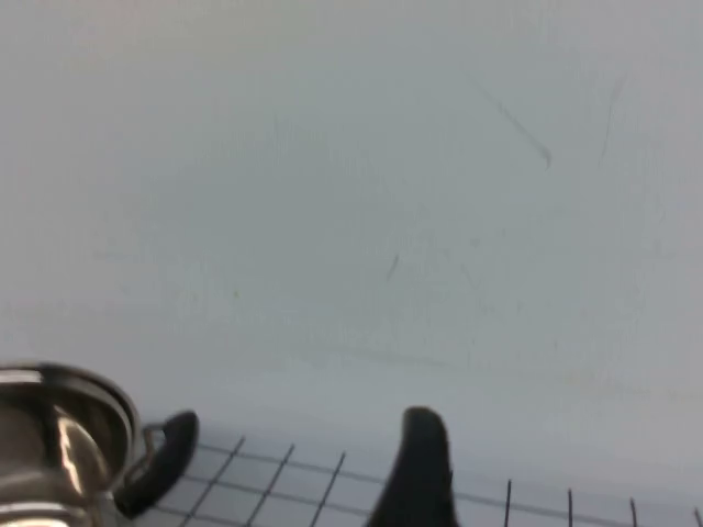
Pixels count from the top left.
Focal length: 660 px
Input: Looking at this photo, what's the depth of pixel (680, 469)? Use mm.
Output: Approx. 510 millimeters
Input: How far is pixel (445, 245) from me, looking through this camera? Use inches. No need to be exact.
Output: Approx. 20 inches
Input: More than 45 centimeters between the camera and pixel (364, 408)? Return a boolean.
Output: True
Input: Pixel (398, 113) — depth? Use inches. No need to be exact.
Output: Approx. 19 inches
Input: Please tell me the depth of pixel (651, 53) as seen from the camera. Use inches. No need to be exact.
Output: Approx. 17 inches
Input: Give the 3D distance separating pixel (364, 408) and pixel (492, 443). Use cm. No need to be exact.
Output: Approx. 11 centimeters
